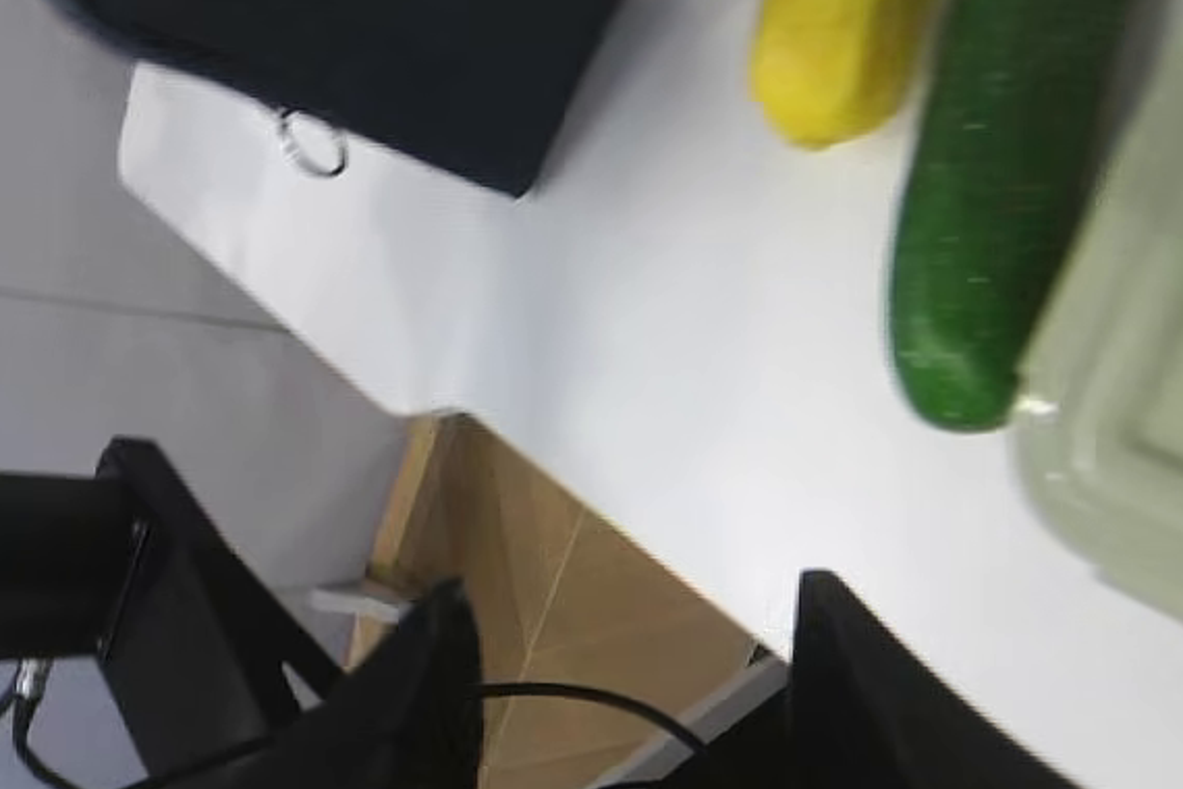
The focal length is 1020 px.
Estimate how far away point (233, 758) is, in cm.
50.9
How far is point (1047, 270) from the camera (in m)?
0.245
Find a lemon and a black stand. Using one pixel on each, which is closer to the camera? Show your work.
Lemon: at (841, 52), depth ≈ 27.4 cm
Black stand: at (156, 592), depth ≈ 58.0 cm
Depths: 27.4 < 58.0
Answer: lemon
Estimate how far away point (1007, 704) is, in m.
0.268
